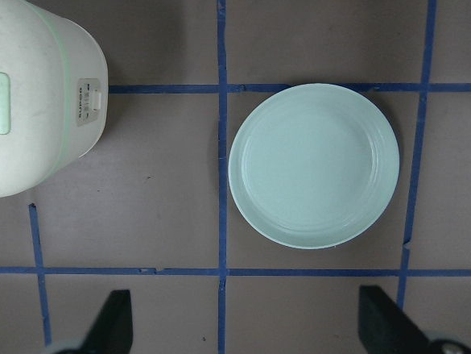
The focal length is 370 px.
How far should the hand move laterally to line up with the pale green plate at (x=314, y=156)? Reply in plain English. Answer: That's 4.3 in right.
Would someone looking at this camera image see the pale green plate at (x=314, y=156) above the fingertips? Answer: Yes.
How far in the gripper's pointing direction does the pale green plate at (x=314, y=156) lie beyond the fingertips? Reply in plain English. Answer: 11.8 in.
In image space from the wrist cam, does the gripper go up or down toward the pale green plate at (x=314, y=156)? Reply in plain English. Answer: Camera frame says up.
